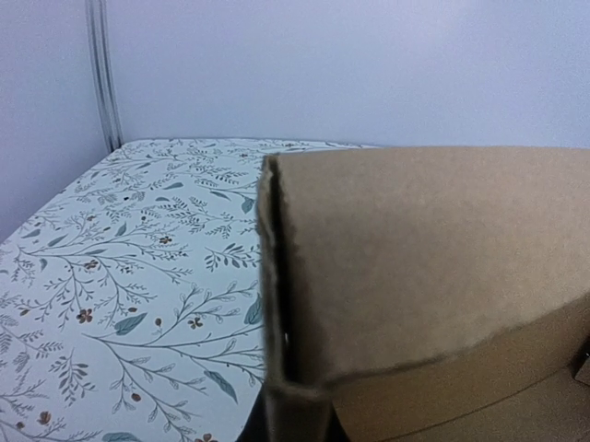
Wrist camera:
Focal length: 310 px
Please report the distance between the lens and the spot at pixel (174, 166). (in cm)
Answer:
50.5 cm
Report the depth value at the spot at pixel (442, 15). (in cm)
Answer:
43.8 cm
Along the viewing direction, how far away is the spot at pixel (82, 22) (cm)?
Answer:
46.0 cm
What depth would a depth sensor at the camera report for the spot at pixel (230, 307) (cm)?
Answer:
25.8 cm
